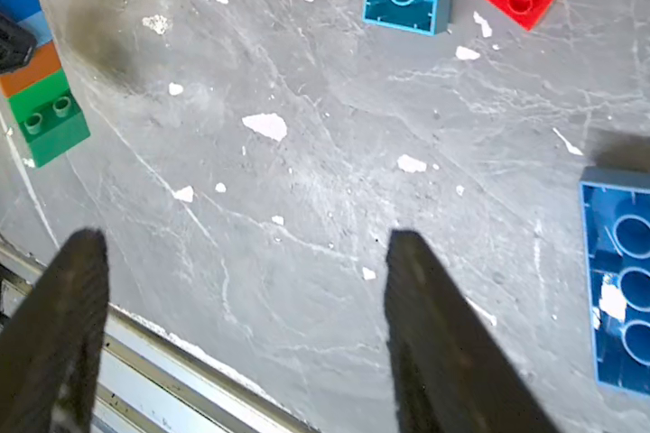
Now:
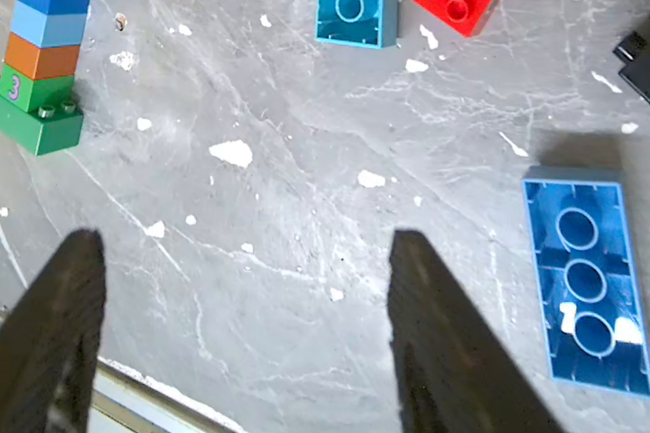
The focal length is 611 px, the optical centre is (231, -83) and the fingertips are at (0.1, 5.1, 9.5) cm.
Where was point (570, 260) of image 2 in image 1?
[625, 267]
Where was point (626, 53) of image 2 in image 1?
out of view
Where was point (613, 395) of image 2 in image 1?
out of view
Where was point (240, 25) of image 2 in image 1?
out of view
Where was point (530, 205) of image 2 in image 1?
[585, 207]
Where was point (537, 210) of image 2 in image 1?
[592, 213]
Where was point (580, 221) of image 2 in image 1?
[638, 228]
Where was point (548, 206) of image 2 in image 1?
[604, 210]
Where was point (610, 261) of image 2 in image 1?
out of view
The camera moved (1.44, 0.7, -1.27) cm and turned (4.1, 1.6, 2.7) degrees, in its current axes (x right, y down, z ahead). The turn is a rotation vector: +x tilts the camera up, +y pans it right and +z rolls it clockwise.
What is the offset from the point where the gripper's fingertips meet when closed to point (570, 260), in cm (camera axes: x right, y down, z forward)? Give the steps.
In image 1: (625, 267)
Lens distortion: small
Corrected for the turn = (625, 267) rotated by (-4.1, -1.6, -2.7) degrees = (635, 301)
Parallax in x = 635 − 570 = 65 px
Pixels from centre = 635 − 231 = 404 px
Depth = (focal length × move right − pixels from centre × move ahead) / parallax = (611 × 1.44 − 404 × (-1.27)) / 65 = (879.84 − (-513.08)) / 65 = 1392.92 / 65 = 21.4 cm
Right of the camera ≈ 11.9 cm
Down from the camera ≈ 11.3 cm
Offset = (right, down, depth) − fingertips = (11.9, 11.3, 21.4) − (0.1, 5.1, 9.5) = (11.8, 6.2, 11.9) cm
Would the fingertips close on that exact spot? no
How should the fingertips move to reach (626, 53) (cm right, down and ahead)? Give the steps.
In image 1: out of view, so can't triangulate
Estimated depth ≈ 20.9 cm
Right of the camera ≈ 13.5 cm
Down from the camera ≈ 4.4 cm
Offset = (right, down, depth) − fingertips = (13.5, 4.4, 20.9) − (0.1, 5.1, 9.5) = (13.4, -0.7, 11.4) cm
Would the fingertips close on that exact spot? no
